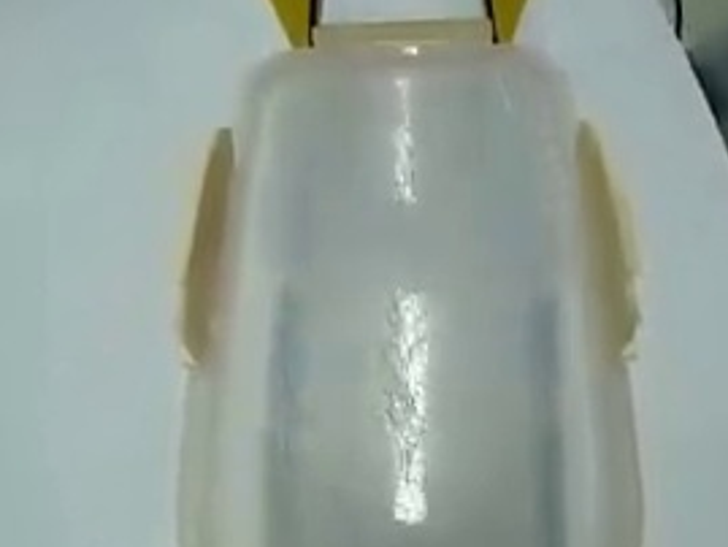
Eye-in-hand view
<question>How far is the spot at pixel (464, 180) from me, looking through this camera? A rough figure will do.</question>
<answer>22 centimetres</answer>
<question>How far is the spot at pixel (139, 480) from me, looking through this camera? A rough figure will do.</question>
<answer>21 centimetres</answer>
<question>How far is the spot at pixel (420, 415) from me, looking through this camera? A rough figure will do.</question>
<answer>18 centimetres</answer>
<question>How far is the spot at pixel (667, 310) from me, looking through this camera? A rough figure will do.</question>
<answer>23 centimetres</answer>
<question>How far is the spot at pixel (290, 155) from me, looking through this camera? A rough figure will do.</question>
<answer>23 centimetres</answer>
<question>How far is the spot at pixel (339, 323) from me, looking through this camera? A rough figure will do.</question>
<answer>20 centimetres</answer>
